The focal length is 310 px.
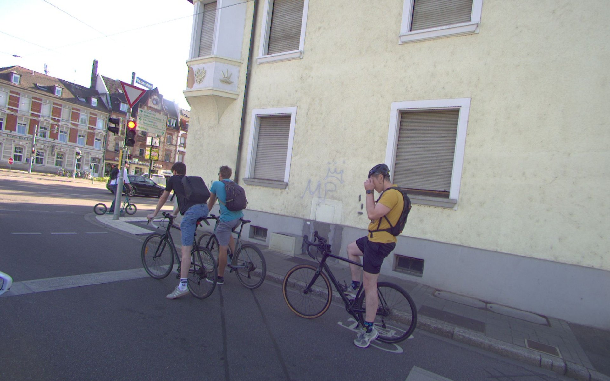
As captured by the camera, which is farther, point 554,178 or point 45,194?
point 45,194

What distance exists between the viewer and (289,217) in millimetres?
8046

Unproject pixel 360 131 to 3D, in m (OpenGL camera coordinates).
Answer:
(1.24, 1.48, -7.17)

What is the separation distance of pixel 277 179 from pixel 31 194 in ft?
43.2

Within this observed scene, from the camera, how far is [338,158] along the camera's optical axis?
293 inches

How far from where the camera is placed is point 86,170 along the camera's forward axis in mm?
52361

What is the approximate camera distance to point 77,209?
38.2ft

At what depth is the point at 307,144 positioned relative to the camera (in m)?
7.89

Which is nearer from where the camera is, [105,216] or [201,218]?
[201,218]

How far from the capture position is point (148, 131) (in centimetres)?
1066

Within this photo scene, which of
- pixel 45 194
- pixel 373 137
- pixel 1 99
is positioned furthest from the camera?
pixel 1 99

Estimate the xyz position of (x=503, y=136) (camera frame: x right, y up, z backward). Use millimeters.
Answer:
(3620, 1110, -5751)

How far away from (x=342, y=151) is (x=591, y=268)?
16.1ft

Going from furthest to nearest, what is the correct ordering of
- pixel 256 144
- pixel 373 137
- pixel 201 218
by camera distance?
pixel 256 144, pixel 373 137, pixel 201 218

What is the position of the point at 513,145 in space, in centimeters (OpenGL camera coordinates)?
(374, 93, -566)

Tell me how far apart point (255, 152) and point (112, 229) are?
4.44m

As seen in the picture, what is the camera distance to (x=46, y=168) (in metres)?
47.7

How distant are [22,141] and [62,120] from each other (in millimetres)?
6048

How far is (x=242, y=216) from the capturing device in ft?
16.9

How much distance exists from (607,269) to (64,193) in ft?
69.9

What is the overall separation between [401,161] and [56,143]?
58688 millimetres

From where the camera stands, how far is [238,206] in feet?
16.2

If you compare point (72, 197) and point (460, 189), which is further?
point (72, 197)
